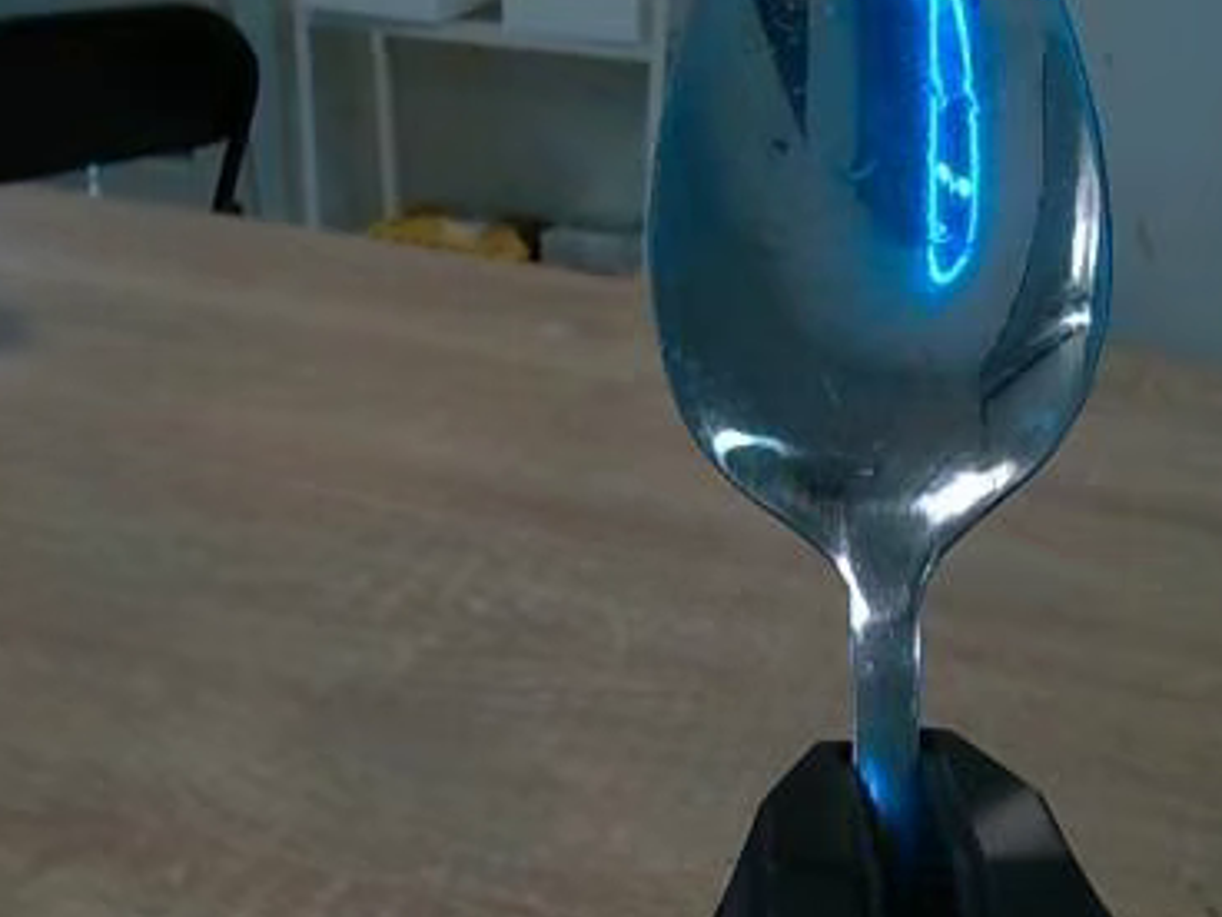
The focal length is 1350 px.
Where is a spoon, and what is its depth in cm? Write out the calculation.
Location: (878, 224)
Edge pixels: (665, 350), (1097, 350)
Apparent span = 1097 - 665 = 432 px
Actual span: about 3.7 cm
Depth = focal length * actual span / apparent span = 1350 * 3.7 / 432 = 11.6 cm
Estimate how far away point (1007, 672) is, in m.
0.373
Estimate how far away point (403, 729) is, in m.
0.337
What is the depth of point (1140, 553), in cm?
43.8
